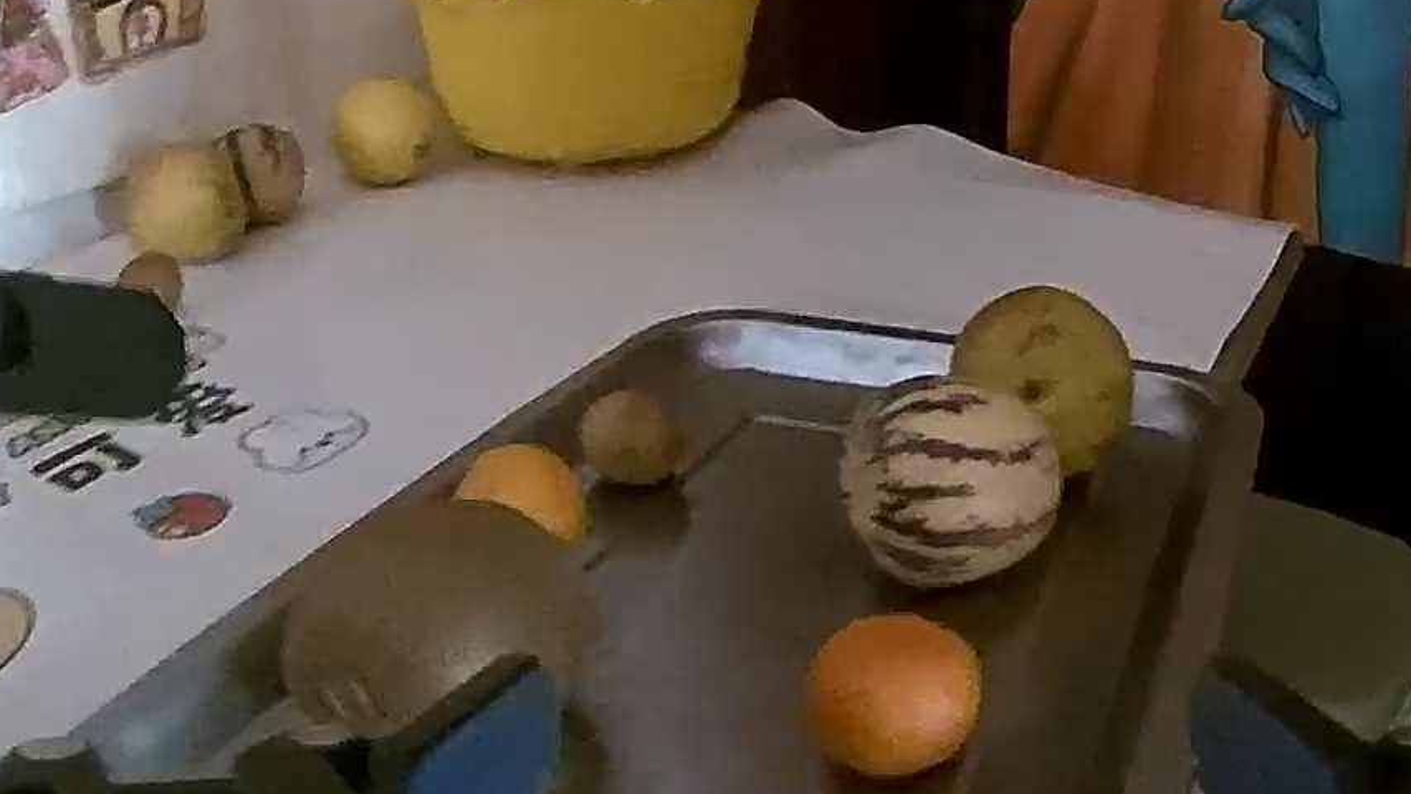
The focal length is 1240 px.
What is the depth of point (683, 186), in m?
0.599
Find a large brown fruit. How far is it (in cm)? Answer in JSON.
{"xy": [429, 612], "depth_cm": 20.9}
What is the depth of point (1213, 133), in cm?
83.2
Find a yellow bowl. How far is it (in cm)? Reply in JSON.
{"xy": [594, 66], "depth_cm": 57.3}
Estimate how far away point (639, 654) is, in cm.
26.9
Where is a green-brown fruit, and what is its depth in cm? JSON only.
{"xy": [1046, 376], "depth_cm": 31.3}
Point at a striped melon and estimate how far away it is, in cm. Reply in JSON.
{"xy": [947, 483], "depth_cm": 26.9}
